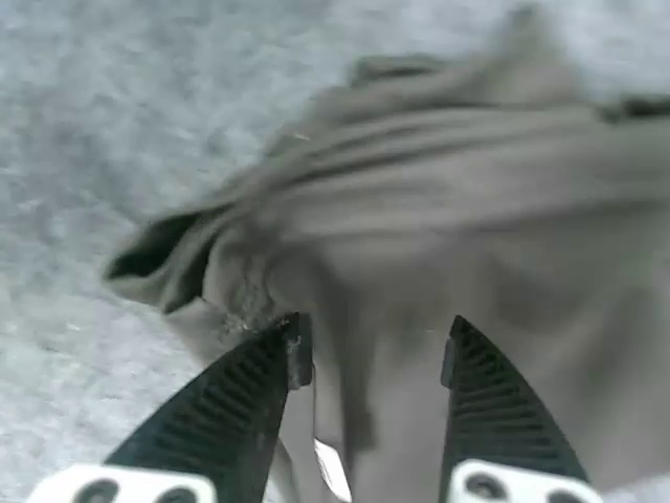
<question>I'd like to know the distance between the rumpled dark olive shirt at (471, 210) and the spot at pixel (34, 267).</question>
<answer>5.6 inches.</answer>
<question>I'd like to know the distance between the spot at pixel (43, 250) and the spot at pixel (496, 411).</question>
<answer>5.7 inches.</answer>
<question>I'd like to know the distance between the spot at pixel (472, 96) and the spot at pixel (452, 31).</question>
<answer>0.7 inches.</answer>
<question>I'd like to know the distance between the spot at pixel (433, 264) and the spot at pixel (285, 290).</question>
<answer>1.9 inches.</answer>
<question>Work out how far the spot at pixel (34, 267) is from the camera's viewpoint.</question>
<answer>6.1 inches.</answer>
